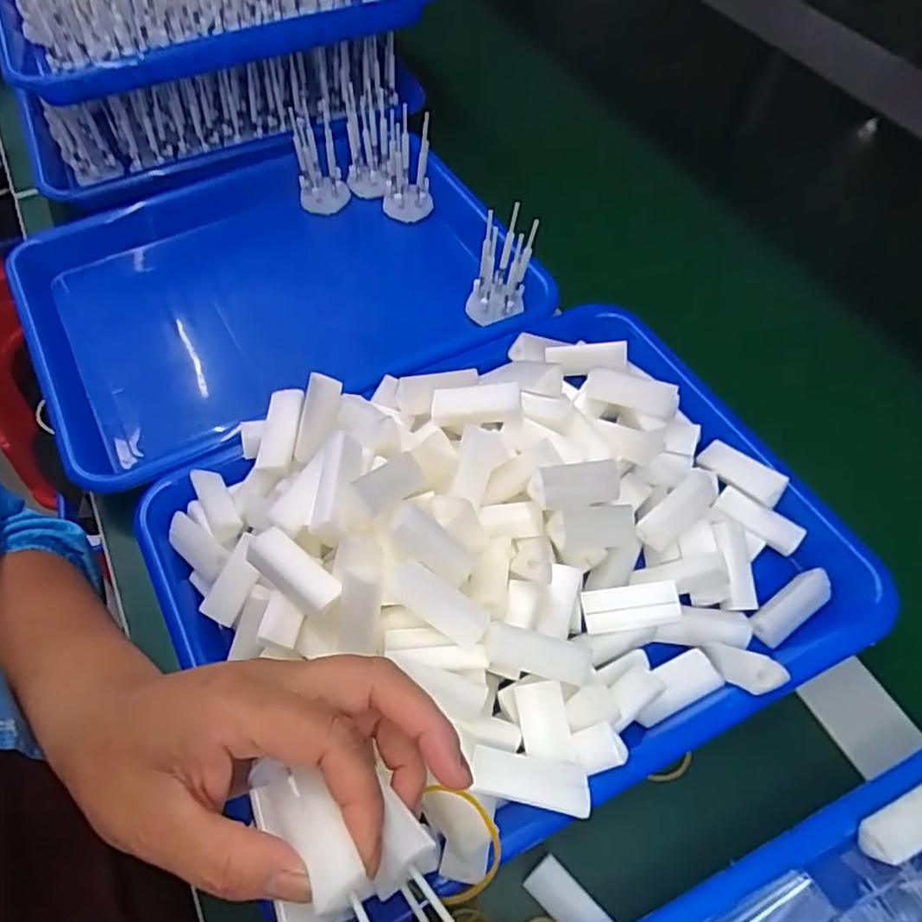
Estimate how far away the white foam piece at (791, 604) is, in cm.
32.4
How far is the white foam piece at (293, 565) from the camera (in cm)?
29.0
